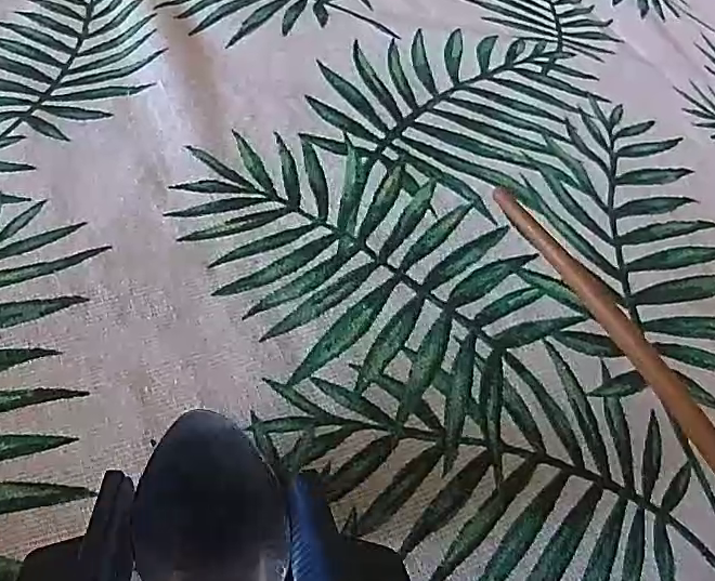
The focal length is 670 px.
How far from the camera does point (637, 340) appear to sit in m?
0.16

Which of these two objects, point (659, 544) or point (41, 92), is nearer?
point (659, 544)

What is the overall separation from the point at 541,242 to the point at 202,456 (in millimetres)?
108

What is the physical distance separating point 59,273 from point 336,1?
0.16 meters

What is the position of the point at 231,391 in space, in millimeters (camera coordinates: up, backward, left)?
(-22, -139, 27)

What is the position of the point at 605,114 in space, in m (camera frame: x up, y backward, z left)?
(0.064, -0.229, -0.093)

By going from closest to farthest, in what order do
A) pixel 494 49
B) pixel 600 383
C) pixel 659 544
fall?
pixel 659 544
pixel 600 383
pixel 494 49

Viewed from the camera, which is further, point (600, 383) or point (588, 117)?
point (588, 117)

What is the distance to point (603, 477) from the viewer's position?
143 millimetres

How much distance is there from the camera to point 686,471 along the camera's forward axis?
14.8 centimetres

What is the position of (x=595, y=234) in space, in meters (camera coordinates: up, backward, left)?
(0.017, -0.189, -0.071)

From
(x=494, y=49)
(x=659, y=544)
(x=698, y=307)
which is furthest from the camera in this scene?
(x=494, y=49)

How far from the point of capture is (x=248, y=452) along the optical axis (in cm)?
12.8

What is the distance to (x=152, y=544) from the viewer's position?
0.11 meters

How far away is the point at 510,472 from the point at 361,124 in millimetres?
110

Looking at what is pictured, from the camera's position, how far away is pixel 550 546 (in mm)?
131

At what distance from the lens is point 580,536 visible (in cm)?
13.4

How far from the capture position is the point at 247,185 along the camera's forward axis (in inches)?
6.90

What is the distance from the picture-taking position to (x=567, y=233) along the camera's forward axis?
0.610ft

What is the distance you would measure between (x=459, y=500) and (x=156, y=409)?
2.63 inches

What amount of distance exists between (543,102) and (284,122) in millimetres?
95

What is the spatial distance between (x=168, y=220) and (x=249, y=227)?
0.02 metres

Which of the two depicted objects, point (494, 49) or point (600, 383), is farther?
point (494, 49)
